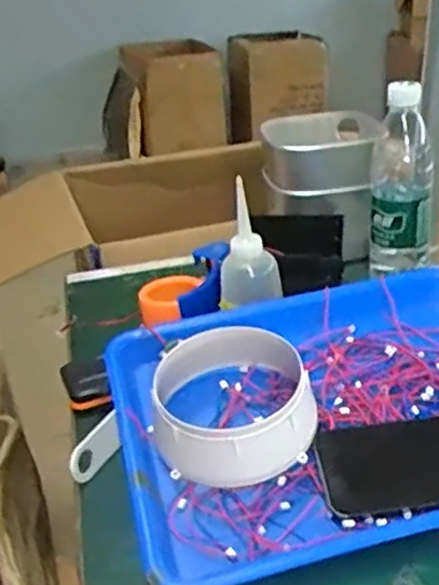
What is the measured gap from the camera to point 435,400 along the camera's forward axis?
0.55 m

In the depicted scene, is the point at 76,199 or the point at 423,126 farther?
the point at 76,199

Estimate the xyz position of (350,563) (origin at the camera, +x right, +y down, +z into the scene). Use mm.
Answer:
(84, 174, 447)

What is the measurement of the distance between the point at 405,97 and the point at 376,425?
1.096ft

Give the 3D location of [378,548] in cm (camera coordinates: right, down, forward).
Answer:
(10.3, 16.7, 45.2)

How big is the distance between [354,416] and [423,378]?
2.75 inches

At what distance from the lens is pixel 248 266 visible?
650 mm

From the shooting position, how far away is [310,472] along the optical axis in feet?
1.69

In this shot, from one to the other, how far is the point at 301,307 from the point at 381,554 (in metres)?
0.24

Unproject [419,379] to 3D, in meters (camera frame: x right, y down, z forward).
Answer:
(0.163, 0.071, 0.568)

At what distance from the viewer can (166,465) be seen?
1.726 ft

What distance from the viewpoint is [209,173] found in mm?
1386

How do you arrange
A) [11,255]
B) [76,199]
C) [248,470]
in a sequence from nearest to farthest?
[248,470] → [76,199] → [11,255]

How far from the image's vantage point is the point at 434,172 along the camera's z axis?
71.9 cm

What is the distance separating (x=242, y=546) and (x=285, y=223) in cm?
44.7

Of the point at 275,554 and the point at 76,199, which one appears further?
the point at 76,199

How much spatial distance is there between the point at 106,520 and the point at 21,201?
0.94 m

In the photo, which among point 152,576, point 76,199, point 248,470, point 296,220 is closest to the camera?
point 152,576

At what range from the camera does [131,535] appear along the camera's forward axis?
0.49 m

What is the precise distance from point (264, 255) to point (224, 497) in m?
0.24

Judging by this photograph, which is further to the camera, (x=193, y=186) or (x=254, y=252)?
(x=193, y=186)

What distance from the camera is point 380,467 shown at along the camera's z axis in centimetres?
51.2

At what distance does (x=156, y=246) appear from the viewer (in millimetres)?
985
